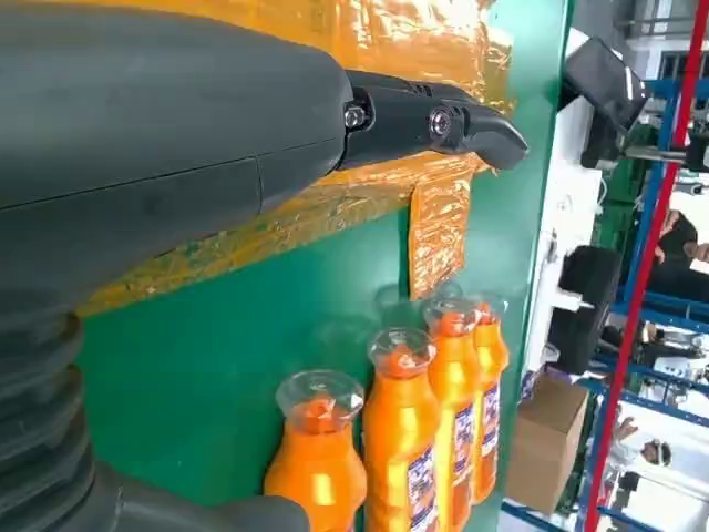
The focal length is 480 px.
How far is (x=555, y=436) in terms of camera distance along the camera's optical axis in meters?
0.934

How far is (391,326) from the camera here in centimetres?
48.2

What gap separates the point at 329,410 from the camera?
34.7 cm

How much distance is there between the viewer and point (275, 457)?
0.371 metres

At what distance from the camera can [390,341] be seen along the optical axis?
45.2 cm

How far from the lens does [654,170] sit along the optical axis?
2281 mm

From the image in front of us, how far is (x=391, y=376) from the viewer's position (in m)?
0.433

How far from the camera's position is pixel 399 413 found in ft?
1.414

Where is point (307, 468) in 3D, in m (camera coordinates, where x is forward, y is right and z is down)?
(0.346, -0.033, 0.146)

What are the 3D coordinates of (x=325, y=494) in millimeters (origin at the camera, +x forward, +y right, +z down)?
(344, -20, 165)

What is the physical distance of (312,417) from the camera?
1.125ft
